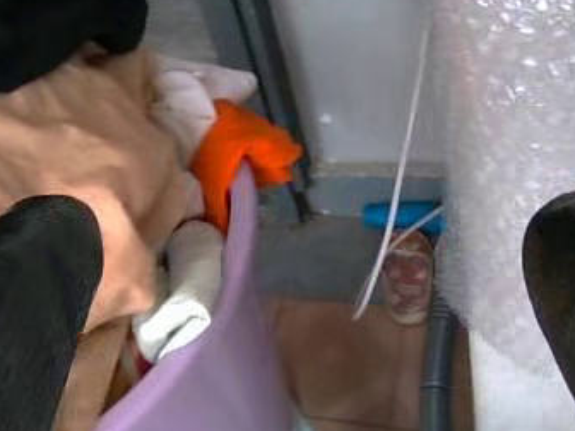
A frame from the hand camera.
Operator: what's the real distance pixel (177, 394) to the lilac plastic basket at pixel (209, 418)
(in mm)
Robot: 58 mm.
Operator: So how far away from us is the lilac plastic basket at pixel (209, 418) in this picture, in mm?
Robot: 404 mm.
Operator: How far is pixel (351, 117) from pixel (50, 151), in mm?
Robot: 832 mm.
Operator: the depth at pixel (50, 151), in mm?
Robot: 334 mm.
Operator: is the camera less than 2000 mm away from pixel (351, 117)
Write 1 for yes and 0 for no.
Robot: 1
